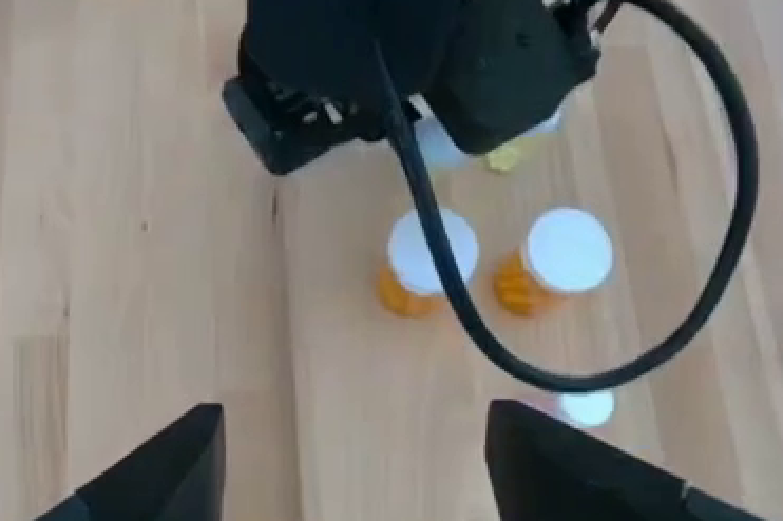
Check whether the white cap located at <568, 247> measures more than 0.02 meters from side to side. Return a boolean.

True

